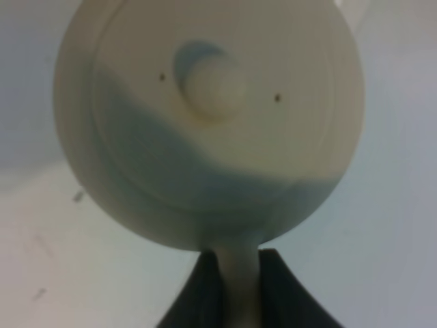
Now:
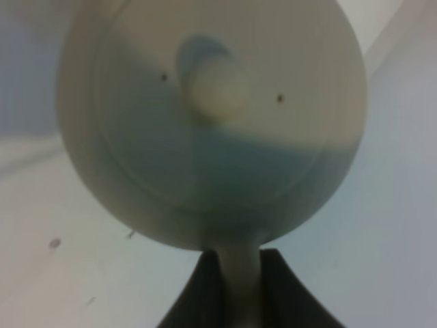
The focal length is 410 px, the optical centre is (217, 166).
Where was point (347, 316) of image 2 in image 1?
[374, 301]
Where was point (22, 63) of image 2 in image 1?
out of view
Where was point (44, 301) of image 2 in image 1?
out of view
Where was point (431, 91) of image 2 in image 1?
out of view
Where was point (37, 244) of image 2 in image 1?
out of view
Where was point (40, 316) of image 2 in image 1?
out of view
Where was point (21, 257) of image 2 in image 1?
out of view
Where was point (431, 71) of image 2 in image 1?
out of view
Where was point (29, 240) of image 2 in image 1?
out of view
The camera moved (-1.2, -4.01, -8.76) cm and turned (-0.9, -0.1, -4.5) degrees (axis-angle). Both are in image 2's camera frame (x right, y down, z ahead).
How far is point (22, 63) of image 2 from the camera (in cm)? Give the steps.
Match in image 1: out of view, so can't triangulate
Depth by eye ≈ 16.0 cm
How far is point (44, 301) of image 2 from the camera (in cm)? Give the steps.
Match in image 1: out of view, so can't triangulate
Depth by eye ≈ 28.6 cm
